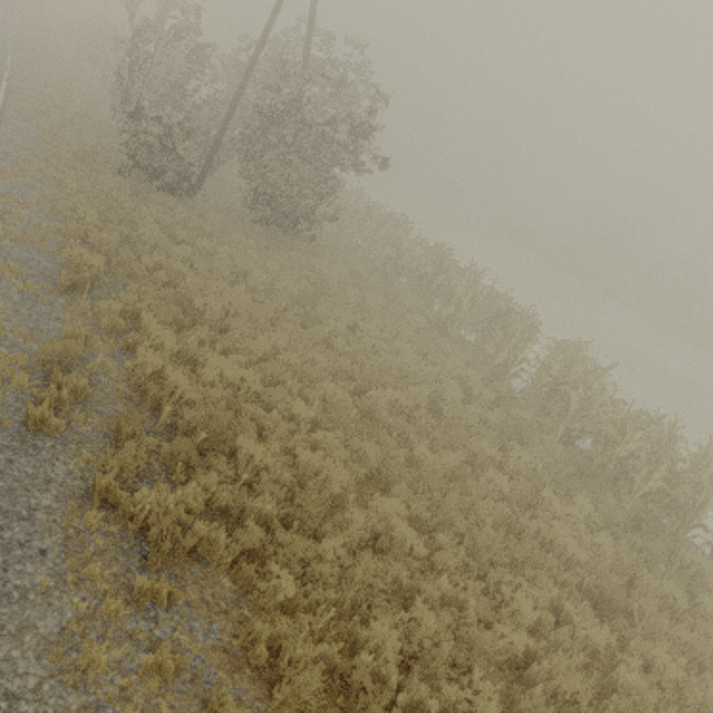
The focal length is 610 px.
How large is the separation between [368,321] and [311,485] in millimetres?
8036

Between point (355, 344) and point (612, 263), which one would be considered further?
point (612, 263)

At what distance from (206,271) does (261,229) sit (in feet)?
17.8

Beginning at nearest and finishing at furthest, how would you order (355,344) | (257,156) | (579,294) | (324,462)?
(324,462) < (355,344) < (257,156) < (579,294)

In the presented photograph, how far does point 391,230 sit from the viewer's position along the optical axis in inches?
1099

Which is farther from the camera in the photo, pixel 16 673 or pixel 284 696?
pixel 284 696

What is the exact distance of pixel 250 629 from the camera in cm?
617

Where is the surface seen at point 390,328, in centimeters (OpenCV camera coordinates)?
(84, -83, 1681)

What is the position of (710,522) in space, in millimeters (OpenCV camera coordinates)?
(8479, 3905, 16011)

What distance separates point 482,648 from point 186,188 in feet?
53.6

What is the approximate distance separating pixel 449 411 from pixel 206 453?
6488 millimetres

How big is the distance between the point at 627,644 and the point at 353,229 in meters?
21.9

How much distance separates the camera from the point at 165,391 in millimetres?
8797

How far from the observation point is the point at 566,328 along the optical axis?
30862 millimetres

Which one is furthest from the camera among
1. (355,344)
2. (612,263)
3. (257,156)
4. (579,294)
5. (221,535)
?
(612,263)

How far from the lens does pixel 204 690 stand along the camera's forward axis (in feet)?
18.2

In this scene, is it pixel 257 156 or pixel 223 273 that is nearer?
pixel 223 273

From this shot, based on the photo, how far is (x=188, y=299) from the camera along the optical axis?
11666 mm

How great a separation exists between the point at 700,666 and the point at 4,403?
10205 millimetres

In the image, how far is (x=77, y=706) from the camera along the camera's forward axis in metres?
4.91

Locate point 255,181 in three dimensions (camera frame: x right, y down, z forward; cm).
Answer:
(-322, -557, 1866)

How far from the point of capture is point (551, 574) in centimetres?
964
